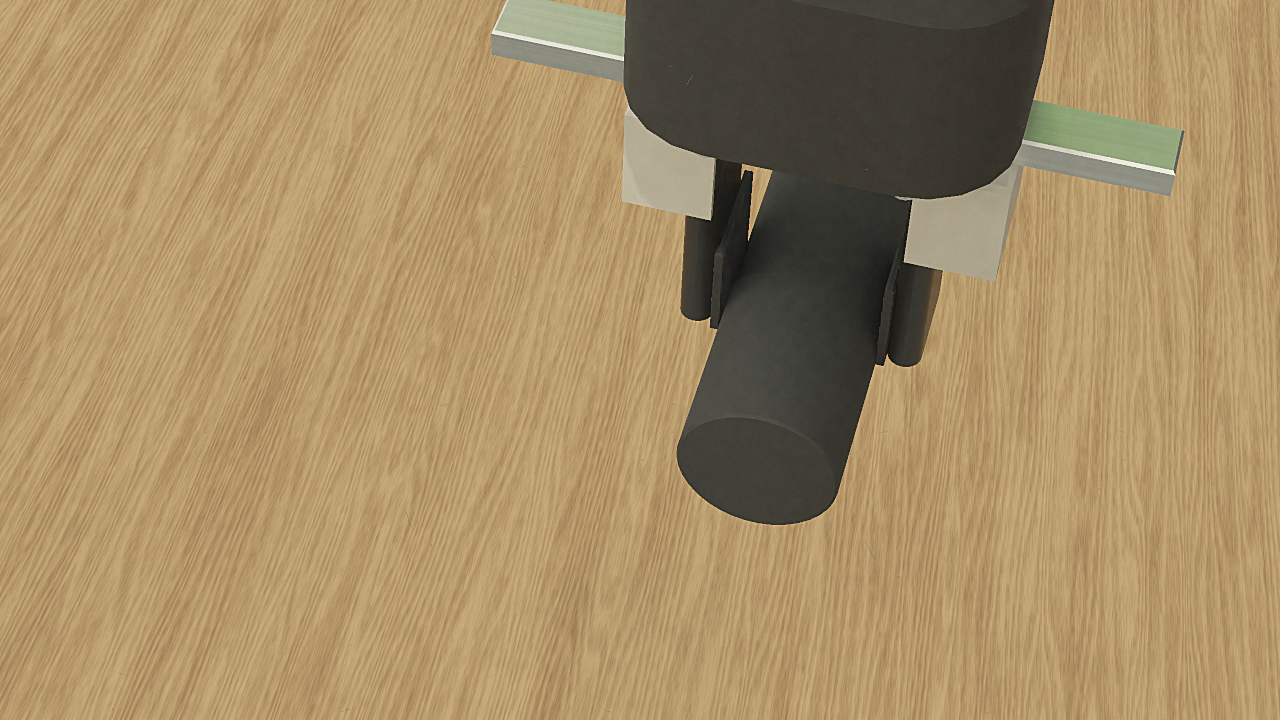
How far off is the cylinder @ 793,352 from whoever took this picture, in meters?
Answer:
0.50
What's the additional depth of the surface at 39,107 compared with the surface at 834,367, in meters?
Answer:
2.19
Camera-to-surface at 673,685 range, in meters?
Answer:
2.02
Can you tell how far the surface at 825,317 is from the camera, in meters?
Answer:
0.51
